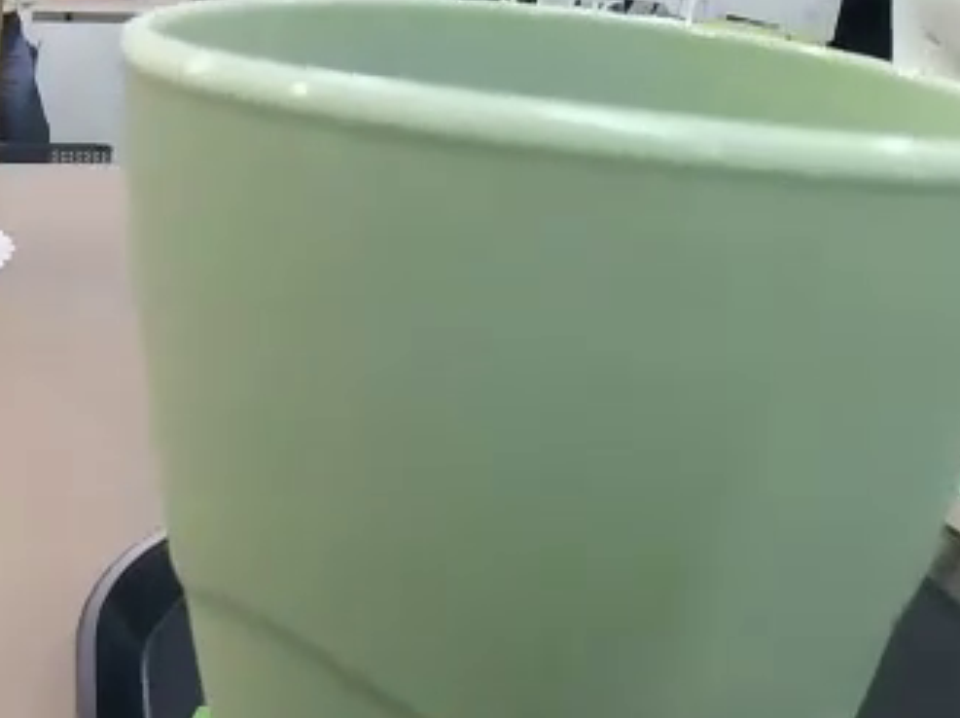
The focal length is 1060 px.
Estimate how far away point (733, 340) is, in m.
0.057
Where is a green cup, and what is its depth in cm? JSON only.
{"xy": [570, 503], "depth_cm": 6.1}
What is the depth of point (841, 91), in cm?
10.2
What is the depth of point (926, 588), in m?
0.305
